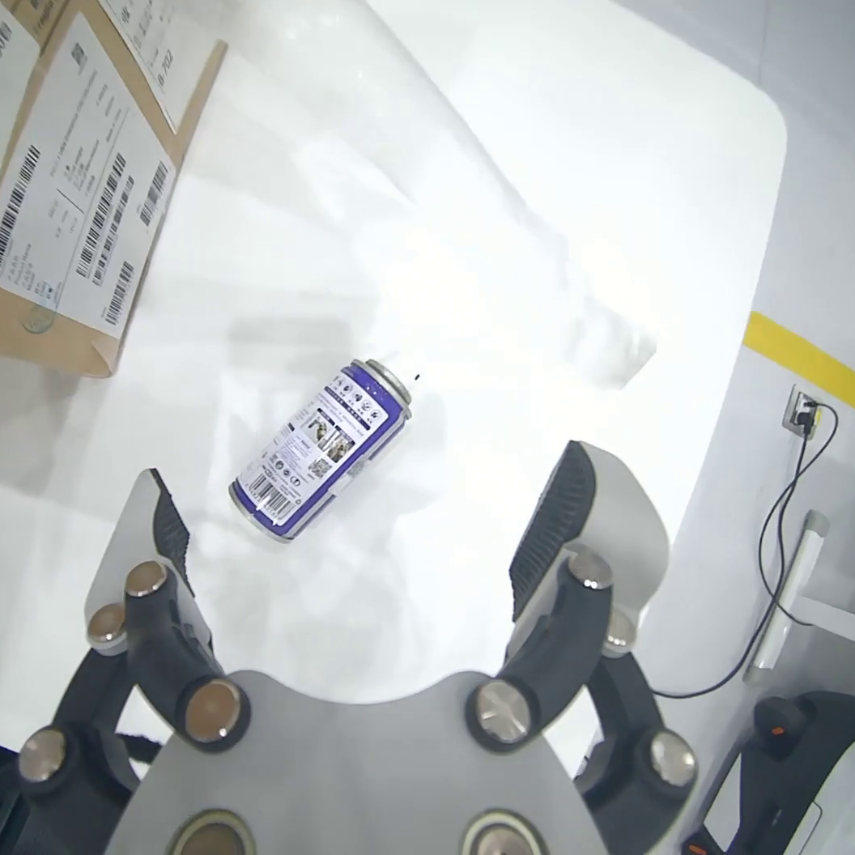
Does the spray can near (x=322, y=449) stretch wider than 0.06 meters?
No.

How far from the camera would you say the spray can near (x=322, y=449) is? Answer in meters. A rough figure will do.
0.19 meters.

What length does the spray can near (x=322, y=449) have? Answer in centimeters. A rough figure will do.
10 centimeters.

